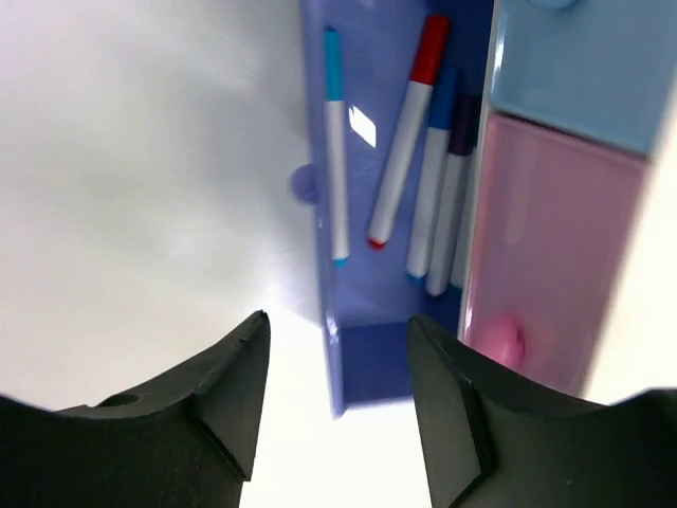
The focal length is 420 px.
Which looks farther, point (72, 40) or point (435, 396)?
point (72, 40)

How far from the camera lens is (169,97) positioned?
0.21m

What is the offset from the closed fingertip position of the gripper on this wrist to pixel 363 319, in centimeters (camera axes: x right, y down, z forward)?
(1.4, 1.8, 12.7)

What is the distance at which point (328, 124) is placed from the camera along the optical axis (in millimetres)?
223

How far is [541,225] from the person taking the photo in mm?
123

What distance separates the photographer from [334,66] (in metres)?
0.21

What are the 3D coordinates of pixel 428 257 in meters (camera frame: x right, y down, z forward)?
(0.050, -0.001, 0.254)

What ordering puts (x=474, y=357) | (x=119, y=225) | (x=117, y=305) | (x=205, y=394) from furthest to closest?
(x=117, y=305) → (x=119, y=225) → (x=474, y=357) → (x=205, y=394)

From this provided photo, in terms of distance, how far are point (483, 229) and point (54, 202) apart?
0.724 feet

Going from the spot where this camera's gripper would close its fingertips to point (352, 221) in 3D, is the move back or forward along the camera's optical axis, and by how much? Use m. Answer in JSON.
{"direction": "forward", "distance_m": 0.100}

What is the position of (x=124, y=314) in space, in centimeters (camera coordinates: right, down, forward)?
(-13.9, 3.5, 25.8)

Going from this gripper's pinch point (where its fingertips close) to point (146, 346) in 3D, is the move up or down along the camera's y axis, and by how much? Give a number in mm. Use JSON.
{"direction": "down", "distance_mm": 36}

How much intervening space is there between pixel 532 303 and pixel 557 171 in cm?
4.3

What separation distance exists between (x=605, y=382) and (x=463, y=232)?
147 mm

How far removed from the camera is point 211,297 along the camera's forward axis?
0.856 ft

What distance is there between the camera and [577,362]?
0.12 meters

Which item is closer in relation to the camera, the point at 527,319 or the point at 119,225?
the point at 527,319

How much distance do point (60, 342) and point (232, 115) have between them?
18.2cm

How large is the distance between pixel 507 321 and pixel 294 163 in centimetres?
14.1

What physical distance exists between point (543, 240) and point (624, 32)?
5.6cm

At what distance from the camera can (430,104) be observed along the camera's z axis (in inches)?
8.67

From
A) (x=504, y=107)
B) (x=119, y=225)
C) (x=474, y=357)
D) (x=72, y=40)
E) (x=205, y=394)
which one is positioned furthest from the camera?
(x=119, y=225)

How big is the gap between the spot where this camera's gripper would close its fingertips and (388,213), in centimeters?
10.6

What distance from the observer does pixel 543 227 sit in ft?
0.40

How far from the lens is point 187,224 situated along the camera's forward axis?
0.781 feet

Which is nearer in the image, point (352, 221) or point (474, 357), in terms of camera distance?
point (474, 357)

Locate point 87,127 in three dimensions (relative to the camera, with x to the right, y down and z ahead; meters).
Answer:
(-0.131, -0.067, 0.208)
